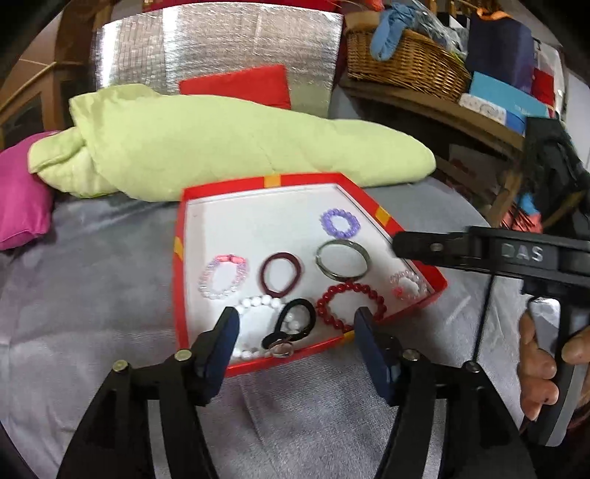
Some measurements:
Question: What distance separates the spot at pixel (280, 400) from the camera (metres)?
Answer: 0.14 m.

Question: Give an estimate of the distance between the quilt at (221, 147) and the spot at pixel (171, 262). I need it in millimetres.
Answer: 176 mm.

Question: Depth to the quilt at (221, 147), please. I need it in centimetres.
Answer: 29 cm.

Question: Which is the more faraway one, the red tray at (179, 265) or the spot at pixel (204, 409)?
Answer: The red tray at (179, 265).

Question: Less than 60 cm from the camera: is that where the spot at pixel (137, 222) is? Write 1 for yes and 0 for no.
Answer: 1

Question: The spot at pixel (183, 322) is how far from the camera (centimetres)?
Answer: 17 cm.

